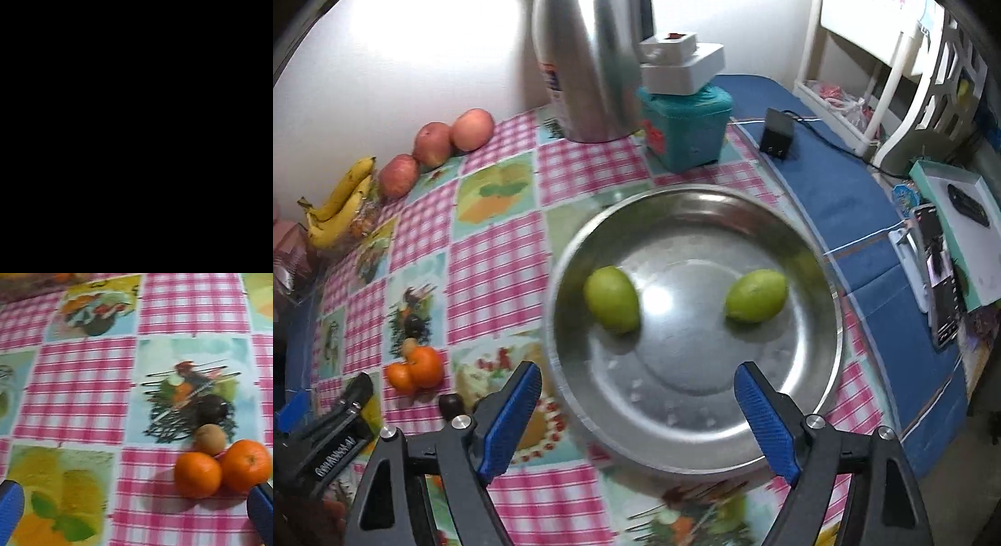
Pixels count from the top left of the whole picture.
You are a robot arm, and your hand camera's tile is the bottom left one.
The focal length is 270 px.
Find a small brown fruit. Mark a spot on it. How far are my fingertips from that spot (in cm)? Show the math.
Where the fingertips would meet: at (132, 473), depth ≈ 13.1 cm
Small brown fruit: at (210, 439), depth ≈ 19.8 cm
Forward = object depth - fingertip depth = 19.8 - 13.1 = 6.7 cm
Right of the fingertips ≈ 5.9 cm
Down from the fingertips ≈ -0.7 cm
Distance = sqrt(forward^2 + right^2 + down^2) = sqrt(6.7^2 + 5.9^2 + (-0.7)^2) = 9.0 cm
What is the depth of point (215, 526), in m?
0.185
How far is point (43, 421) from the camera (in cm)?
26.7
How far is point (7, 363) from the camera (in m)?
0.324
